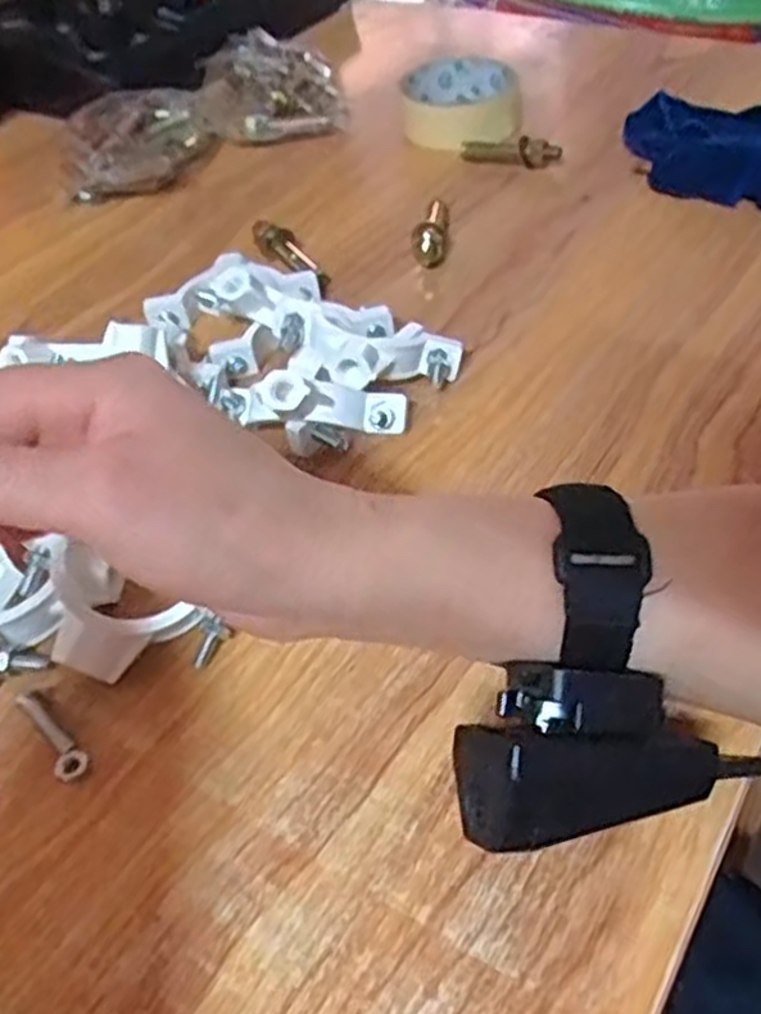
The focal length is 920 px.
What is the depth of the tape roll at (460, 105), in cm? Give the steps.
Opposite edges: (402, 104), (521, 104)
Physical size ≈ 8.3 cm
Apparent size = 521 − 402 = 119 px
Depth = focal length × physical size / apparent size = 920 × 8.3 / 119 = 64.2 cm
